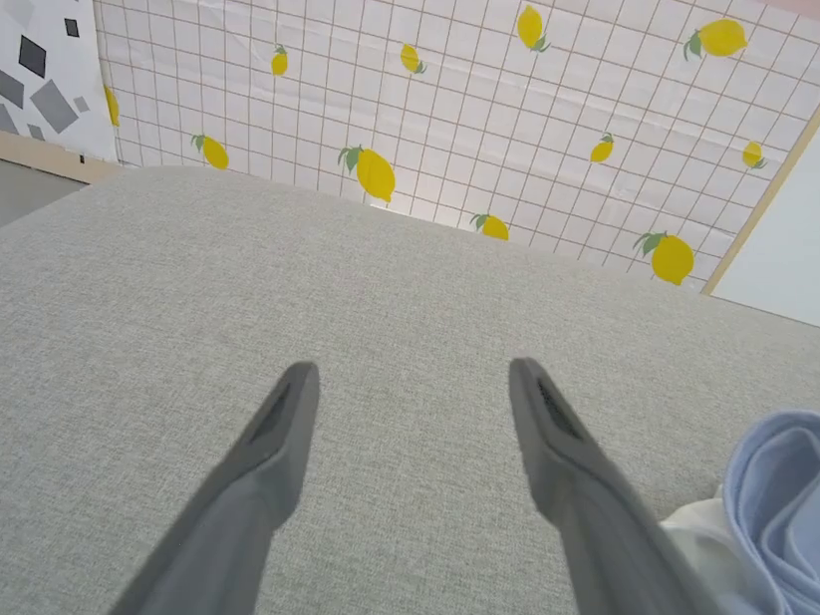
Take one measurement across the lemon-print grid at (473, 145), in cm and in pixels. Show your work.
True span ≈ 128.3 cm
Edge pixels: (118, 145), (794, 145)
Span in the image = 794 - 118 = 676 px
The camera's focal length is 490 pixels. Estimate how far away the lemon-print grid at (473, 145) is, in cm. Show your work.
Distance from the camera = focal length * true span / span in the image = 490 * 128.3 / 676 = 93.0 cm
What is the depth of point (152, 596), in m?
0.057
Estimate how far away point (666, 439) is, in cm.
26.3
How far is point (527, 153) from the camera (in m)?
0.866
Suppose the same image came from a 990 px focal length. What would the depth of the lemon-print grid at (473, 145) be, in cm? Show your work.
Distance from the camera = focal length * true span / span in the image = 990 * 128.3 / 676 = 187.9 cm
